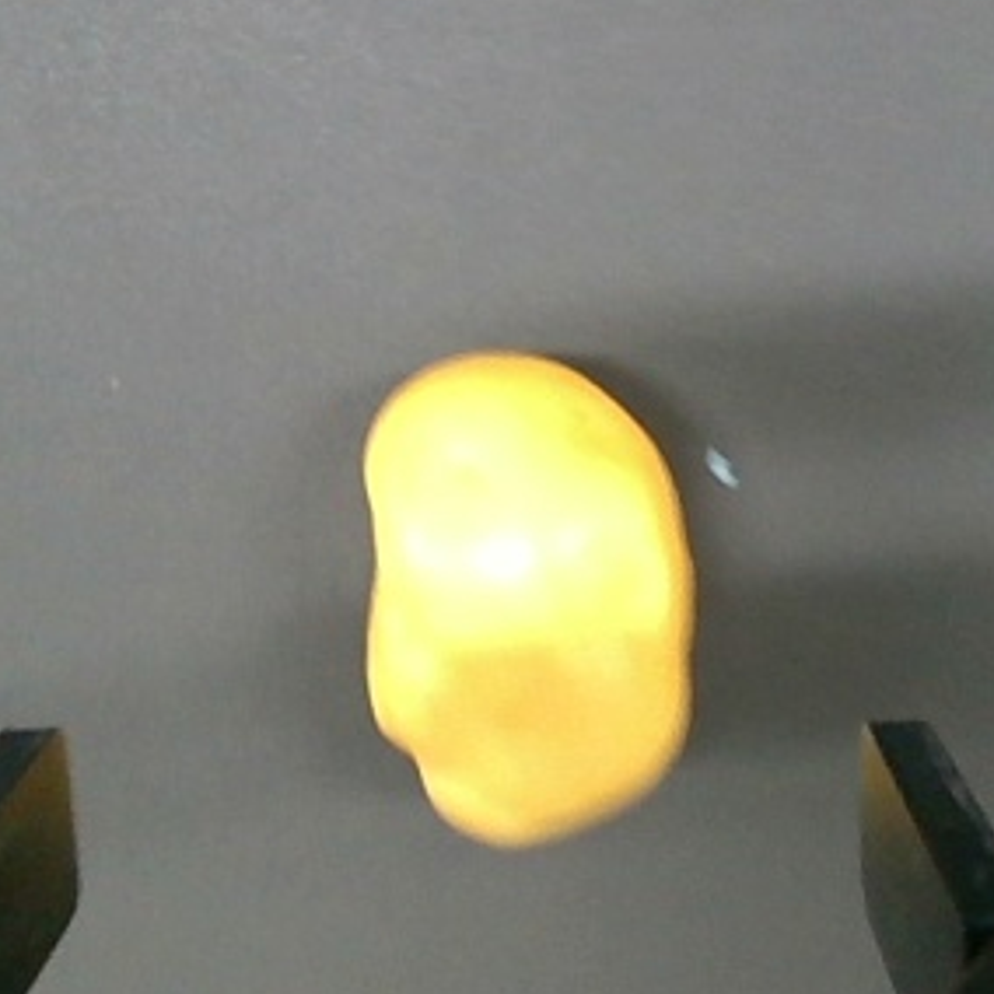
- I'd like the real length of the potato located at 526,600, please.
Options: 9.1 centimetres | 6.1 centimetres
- 9.1 centimetres
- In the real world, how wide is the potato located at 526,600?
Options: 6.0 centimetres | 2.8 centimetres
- 6.0 centimetres
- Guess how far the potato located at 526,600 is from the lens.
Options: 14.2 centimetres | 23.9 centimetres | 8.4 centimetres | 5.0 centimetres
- 23.9 centimetres
